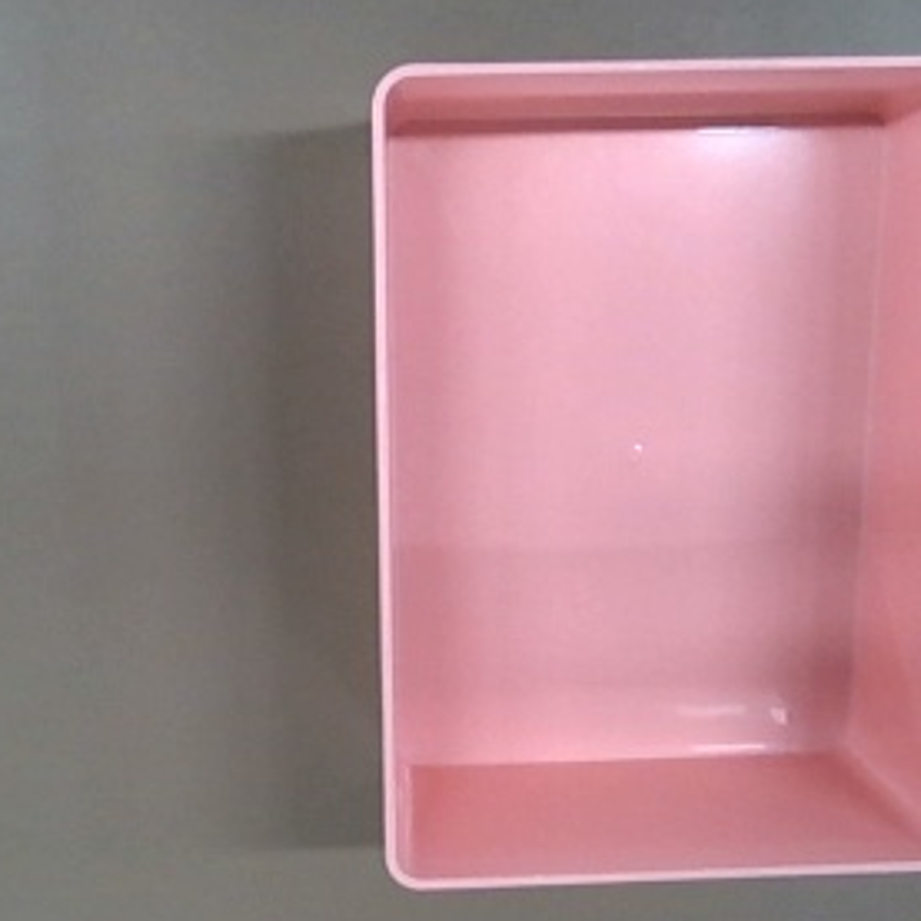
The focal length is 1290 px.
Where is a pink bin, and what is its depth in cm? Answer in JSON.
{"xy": [703, 300], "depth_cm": 57.6}
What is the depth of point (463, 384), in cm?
58.2
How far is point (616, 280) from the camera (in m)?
0.573
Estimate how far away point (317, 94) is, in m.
0.554
